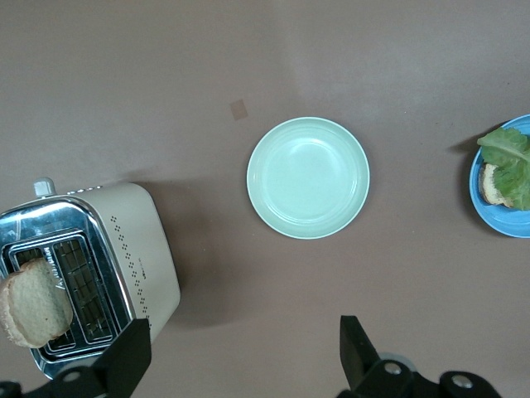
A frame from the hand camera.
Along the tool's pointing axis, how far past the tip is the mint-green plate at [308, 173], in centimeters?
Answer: Roughly 38.1 cm.
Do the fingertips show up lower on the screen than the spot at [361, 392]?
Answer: No.
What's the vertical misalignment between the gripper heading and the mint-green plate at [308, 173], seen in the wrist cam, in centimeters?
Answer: Up: 7.7 cm.
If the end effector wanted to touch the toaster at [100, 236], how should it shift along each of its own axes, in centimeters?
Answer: Left: 19.5 cm; up: 0.0 cm; forward: 22.9 cm.
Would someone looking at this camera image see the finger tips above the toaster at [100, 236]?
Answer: No.
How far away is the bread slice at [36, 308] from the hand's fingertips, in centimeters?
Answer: Roughly 36.3 cm.
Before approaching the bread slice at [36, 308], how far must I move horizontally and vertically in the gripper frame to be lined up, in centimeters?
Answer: Left: 27.5 cm; down: 8.8 cm.
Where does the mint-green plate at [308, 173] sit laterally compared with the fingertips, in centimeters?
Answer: Right: 7.8 cm.
